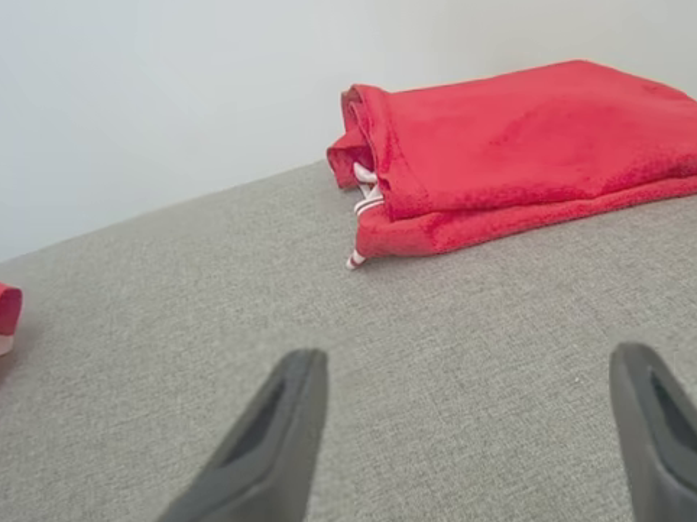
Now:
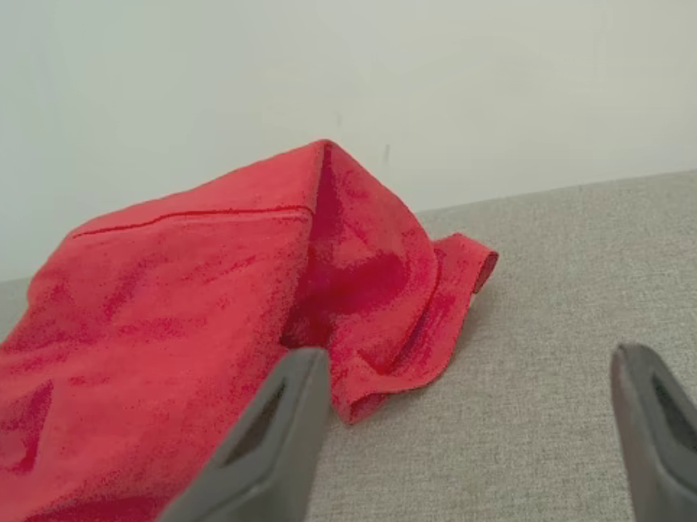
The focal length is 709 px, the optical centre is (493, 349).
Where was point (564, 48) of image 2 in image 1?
[138, 73]
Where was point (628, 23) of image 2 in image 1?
[198, 41]
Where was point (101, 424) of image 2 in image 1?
out of view
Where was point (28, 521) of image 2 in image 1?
out of view
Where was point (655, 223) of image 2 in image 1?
[214, 230]
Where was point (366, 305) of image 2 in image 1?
out of view
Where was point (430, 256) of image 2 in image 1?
out of view
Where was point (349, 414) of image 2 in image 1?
out of view
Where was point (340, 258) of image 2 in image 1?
out of view
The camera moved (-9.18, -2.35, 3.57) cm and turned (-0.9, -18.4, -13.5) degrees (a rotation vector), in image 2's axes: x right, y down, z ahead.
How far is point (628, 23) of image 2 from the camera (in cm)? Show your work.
In image 1: (198, 41)
Lens distortion: small
Without the rotation = (198, 41) rotated by (0.9, 18.4, 13.5) degrees = (513, 15)
Shift in x = 513 - 628 = -115 px
Pixels from centre = 513 - 493 = 20 px
Depth = (focal length * move right - pixels from centre * move ahead) / shift = (709 * (-9.18) - 20 * 3.57) / (-115) = (-6508.62 - 71.4) / (-115) = -6580.02 / (-115) = 57.2 cm
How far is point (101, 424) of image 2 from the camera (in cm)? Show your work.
In image 1: out of view, so can't triangulate
Estimated depth ~ 20.4 cm
